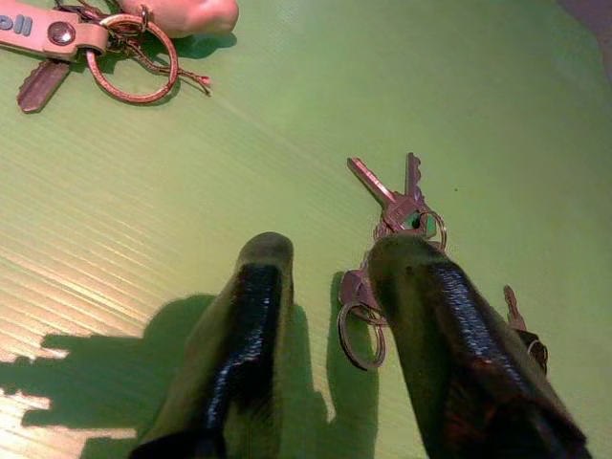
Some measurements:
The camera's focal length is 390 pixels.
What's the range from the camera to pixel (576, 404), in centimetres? Around 17 centimetres
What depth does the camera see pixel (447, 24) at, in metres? Around 0.27 metres
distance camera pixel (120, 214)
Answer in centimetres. Around 12 centimetres
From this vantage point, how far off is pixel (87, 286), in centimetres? Around 10 centimetres
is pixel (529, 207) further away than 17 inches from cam No
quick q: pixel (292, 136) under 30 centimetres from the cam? Yes
